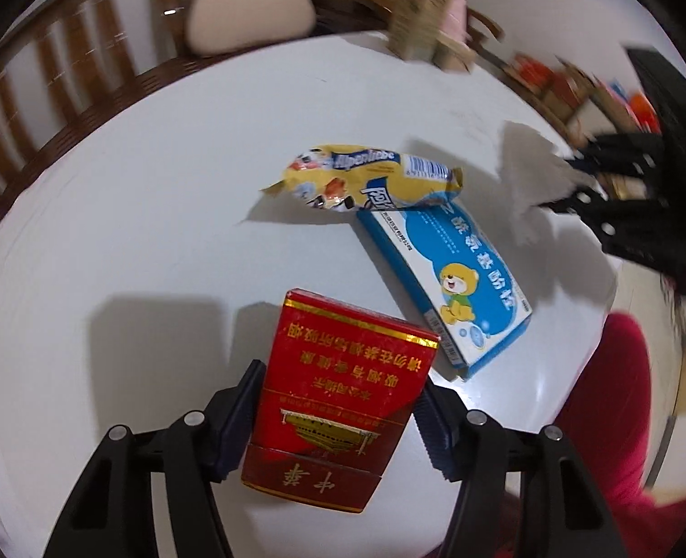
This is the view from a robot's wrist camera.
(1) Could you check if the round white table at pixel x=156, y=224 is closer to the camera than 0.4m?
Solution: Yes
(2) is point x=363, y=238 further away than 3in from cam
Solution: Yes
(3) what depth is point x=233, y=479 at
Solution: 108mm
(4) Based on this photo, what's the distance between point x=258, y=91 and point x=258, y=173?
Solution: 114mm
